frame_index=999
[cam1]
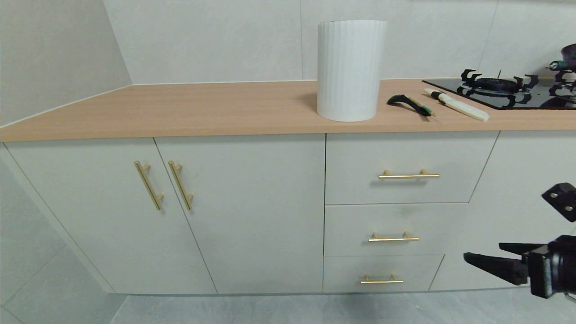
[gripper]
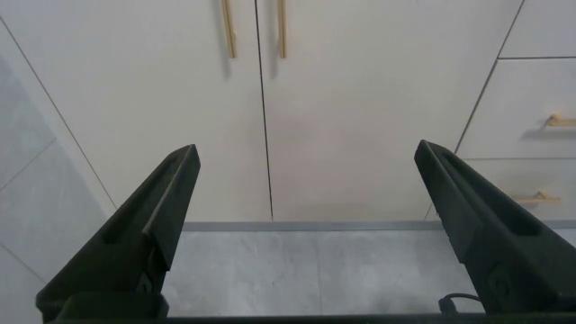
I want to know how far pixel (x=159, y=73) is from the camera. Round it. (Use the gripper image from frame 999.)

Pixel (x=159, y=73) sits about 47 cm away.

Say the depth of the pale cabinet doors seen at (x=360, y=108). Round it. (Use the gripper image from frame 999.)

53 cm or so.

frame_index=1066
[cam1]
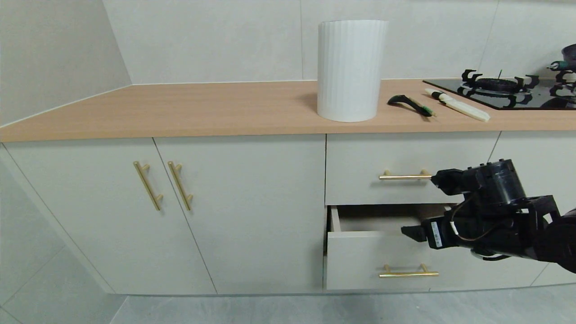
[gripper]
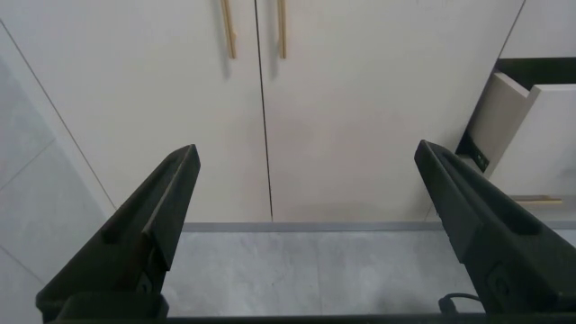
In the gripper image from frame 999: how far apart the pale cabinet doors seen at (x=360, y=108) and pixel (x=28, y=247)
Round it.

Around 64 cm, point to point.

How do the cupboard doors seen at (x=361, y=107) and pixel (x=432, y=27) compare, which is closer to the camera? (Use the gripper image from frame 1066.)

Pixel (x=432, y=27) is closest.

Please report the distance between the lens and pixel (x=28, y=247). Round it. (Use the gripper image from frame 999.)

51 cm from the camera.

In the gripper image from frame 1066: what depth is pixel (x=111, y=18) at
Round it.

It's 42 cm away.

